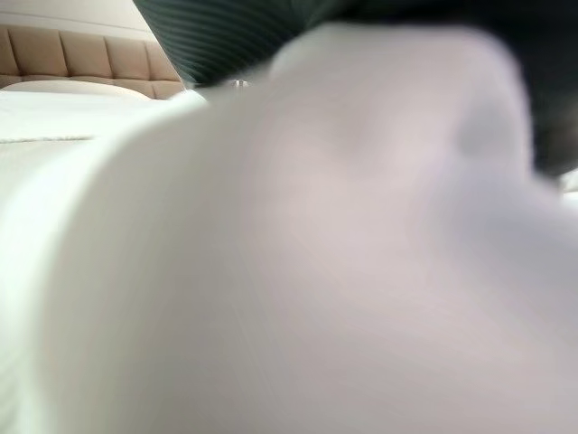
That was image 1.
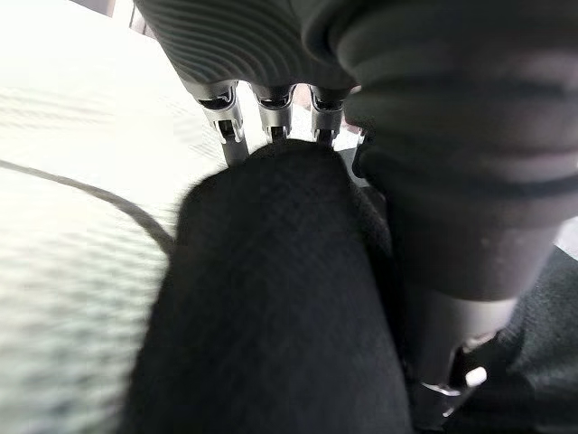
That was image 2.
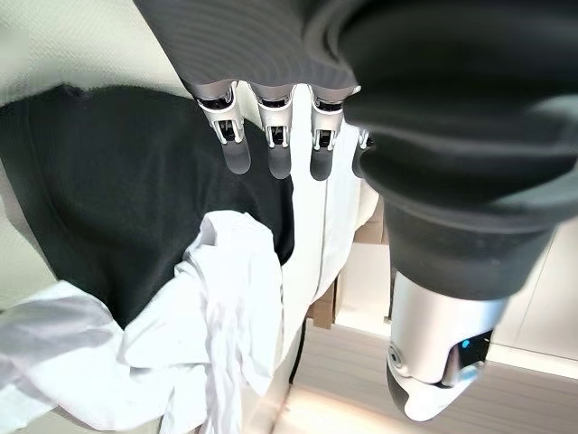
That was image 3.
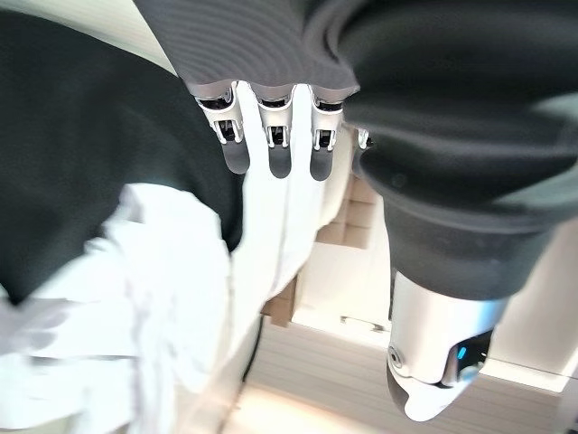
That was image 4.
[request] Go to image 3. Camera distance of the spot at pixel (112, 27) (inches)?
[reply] 8.7in
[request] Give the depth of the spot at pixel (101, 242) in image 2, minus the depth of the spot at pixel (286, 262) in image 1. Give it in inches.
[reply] 0.8in
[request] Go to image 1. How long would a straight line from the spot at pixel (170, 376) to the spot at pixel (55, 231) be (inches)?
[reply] 1.9in
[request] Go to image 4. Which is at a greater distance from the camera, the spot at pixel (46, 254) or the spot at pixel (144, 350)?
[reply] the spot at pixel (144, 350)
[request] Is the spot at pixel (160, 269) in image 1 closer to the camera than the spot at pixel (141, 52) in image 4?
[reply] yes
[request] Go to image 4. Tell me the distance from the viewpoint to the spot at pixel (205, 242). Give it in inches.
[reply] 14.2in
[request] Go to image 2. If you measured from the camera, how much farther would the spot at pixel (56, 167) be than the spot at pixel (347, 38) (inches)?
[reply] 1.4in
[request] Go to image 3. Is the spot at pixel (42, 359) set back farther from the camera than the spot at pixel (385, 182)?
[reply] yes
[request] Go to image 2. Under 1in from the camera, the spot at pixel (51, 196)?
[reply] no
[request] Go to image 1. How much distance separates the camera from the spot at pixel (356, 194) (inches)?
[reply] 2.0in
